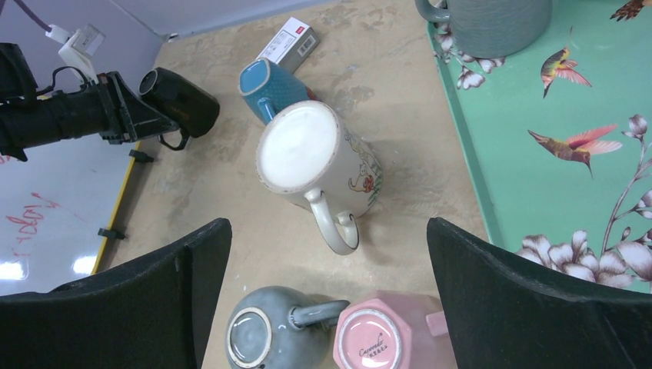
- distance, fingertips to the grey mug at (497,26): 11.9 inches
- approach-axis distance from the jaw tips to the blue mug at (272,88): 10.4 inches
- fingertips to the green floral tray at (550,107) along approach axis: 7.3 inches
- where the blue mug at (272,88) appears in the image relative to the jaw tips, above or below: above
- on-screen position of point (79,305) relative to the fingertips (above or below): below
